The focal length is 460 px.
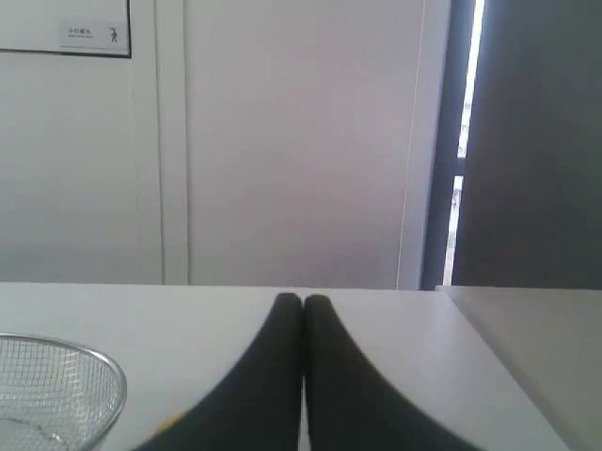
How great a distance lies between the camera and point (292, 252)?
1188mm

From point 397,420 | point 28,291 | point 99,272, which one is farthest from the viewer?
point 99,272

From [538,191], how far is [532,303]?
283 millimetres

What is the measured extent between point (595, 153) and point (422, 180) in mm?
397

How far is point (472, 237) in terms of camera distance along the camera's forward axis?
1.105m

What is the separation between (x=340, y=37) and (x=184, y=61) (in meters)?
0.363

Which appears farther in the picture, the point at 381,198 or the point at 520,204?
the point at 381,198

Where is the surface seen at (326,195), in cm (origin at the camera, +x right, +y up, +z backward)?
(6.7, 2.3, -115.8)

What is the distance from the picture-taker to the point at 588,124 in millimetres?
836

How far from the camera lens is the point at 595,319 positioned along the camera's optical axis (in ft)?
2.338

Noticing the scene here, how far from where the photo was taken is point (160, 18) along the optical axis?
104.0 centimetres

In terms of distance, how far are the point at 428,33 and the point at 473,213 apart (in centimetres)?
43.5

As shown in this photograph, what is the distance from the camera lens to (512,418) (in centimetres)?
47.4

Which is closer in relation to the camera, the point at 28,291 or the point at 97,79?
the point at 28,291

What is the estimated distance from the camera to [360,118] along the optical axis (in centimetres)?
111.7

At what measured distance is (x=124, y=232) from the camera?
3.797ft

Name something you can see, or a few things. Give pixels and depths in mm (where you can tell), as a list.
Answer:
- basket (106, 364): 431 mm
- lemon (168, 420)

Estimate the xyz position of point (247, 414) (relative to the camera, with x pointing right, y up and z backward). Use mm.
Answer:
(-8, -30, -67)
